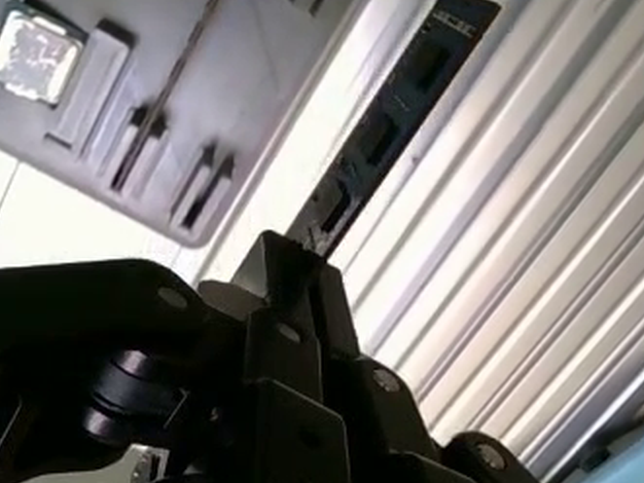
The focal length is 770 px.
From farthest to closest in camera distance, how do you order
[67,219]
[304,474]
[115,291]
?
[67,219] > [115,291] > [304,474]

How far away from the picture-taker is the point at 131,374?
0.327 feet

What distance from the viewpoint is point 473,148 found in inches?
14.75

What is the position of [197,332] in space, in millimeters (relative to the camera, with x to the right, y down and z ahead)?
(-18, 13, 106)

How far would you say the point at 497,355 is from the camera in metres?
0.419

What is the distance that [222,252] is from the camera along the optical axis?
384mm

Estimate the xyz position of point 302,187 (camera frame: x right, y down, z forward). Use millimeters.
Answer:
(-10, -25, 375)

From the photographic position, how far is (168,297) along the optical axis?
0.354ft

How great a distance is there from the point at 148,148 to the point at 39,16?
0.070m

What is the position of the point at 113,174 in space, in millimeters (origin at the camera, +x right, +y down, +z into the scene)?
(-91, -29, 332)

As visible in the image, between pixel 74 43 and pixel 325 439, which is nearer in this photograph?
pixel 325 439

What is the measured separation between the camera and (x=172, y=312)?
0.105m

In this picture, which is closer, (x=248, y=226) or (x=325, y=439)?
(x=325, y=439)

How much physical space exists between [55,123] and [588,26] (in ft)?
0.786

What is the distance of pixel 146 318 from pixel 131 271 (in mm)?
10

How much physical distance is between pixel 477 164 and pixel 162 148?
14.9 cm

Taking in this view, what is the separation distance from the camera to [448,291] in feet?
1.319

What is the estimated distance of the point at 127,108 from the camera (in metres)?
0.344

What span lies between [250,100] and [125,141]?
0.196 feet

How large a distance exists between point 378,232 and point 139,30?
147mm

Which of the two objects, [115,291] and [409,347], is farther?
[409,347]

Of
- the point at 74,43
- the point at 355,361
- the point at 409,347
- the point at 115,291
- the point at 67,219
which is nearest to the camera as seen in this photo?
the point at 115,291

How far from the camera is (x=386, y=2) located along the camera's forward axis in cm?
34.7
